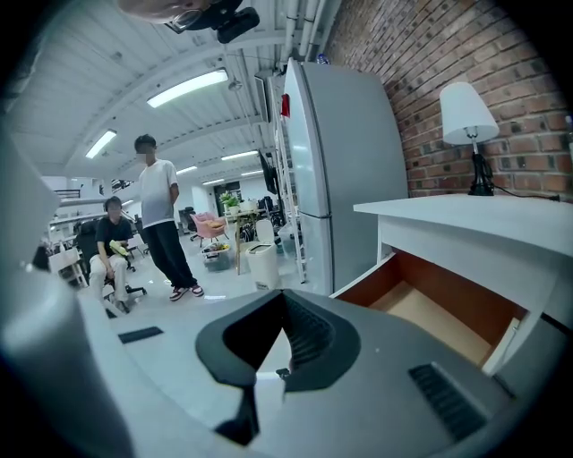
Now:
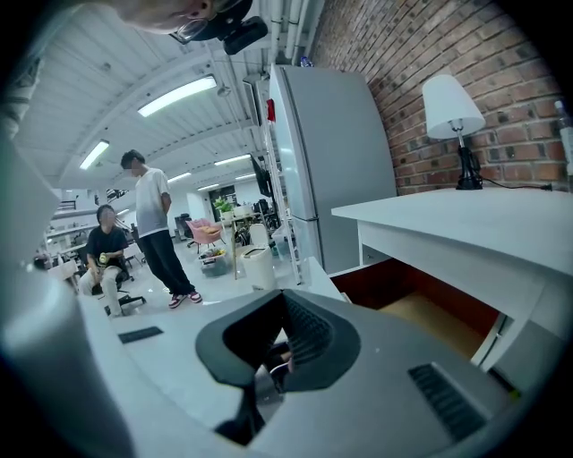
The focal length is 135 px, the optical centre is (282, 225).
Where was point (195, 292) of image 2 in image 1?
[197, 286]
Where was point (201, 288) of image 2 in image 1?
[204, 282]
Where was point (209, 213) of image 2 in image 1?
[214, 207]
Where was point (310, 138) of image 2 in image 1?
[326, 135]
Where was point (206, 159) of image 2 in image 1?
[213, 154]
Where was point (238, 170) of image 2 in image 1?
[244, 166]
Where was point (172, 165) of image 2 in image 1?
[178, 158]
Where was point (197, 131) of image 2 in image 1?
[205, 125]
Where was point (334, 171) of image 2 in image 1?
[348, 169]
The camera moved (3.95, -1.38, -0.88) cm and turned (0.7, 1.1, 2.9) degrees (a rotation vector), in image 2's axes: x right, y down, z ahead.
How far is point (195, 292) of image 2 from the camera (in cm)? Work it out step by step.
Same point in image 1: (197, 286)
Lens distortion: too large to triangulate
Estimated depth ≈ 119.4 cm
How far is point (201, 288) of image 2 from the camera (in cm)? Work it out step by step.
Same point in image 1: (204, 282)
Lens distortion: too large to triangulate
Estimated depth ≈ 142.1 cm
